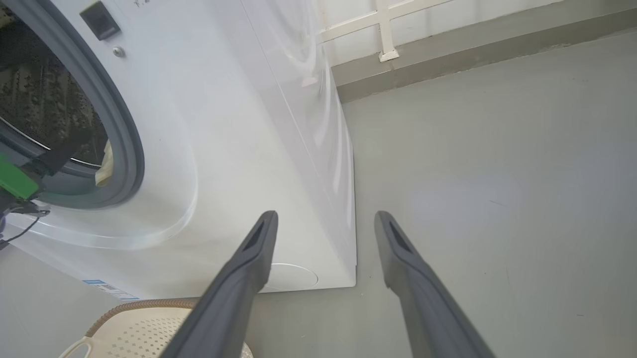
<question>depth from camera for pixel x=525, y=294
Options: 505 mm | 326 mm</question>
<answer>326 mm</answer>
<question>Distance from camera to pixel x=472, y=170: does it exceed 200 mm?
Options: Yes | No</question>
<answer>Yes</answer>
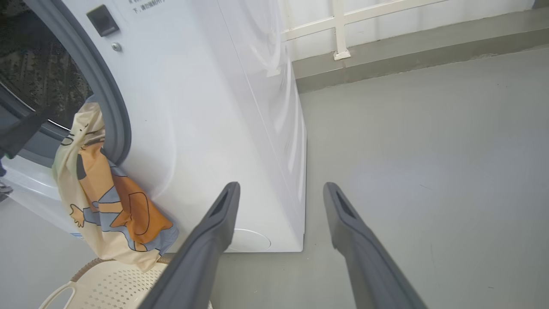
<question>depth from camera for pixel x=230, y=285
Options: 414 mm | 665 mm</question>
<answer>414 mm</answer>
<question>Distance from camera to pixel x=164, y=138: does it exceed 400 mm?
Options: No | Yes</question>
<answer>No</answer>
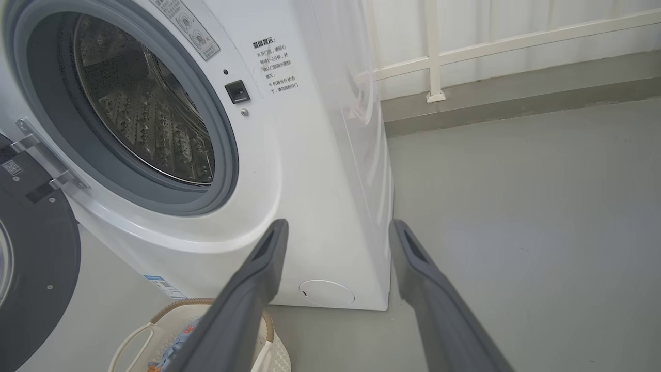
<question>depth from camera for pixel x=147, y=125
Options: 174 mm | 258 mm | 569 mm | 383 mm</question>
<answer>569 mm</answer>
<question>Distance from camera to pixel x=526, y=299: does it exceed 600 mm?
Options: Yes | No</question>
<answer>No</answer>
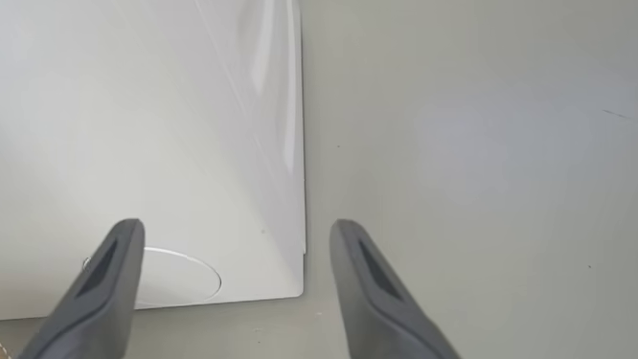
<question>depth from camera for pixel x=484, y=211
Options: 196 mm | 1715 mm | 832 mm | 403 mm</question>
<answer>403 mm</answer>
<question>Distance from camera to pixel x=416, y=14: does it exceed 300 mm?
Options: Yes | No</question>
<answer>Yes</answer>
